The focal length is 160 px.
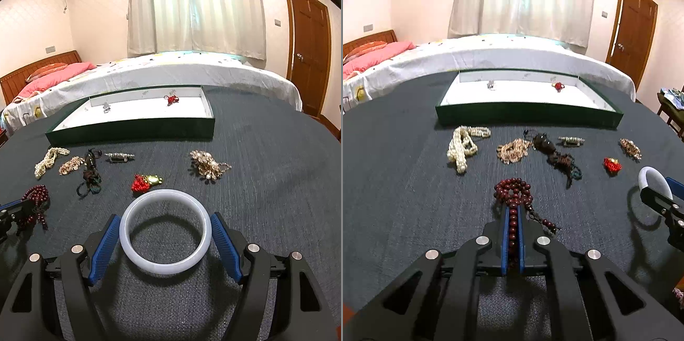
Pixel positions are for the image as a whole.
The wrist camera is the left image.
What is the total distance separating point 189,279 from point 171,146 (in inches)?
7.01

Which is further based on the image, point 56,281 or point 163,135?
point 163,135

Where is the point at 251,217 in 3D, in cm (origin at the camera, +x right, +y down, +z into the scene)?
(8.2, 4.7, 14.2)

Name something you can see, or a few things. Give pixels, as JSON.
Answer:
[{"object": "white bangle", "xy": [165, 231]}]

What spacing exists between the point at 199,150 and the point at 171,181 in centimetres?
6.9

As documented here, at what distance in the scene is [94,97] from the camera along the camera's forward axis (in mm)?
405

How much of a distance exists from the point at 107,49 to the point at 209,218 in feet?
7.889

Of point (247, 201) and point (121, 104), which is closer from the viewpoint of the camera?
point (247, 201)

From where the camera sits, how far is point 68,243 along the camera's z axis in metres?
0.129

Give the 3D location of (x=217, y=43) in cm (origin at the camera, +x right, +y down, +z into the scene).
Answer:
(53.6, -144.1, 133.7)

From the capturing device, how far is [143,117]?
0.316 meters

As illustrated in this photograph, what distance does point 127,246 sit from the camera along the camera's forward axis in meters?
0.101

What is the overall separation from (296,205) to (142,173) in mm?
195

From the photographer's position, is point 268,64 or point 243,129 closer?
point 243,129

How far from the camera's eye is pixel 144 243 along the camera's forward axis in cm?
13.2

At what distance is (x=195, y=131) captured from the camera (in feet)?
0.786

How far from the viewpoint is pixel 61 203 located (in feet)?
0.551

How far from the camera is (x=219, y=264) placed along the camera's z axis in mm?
113
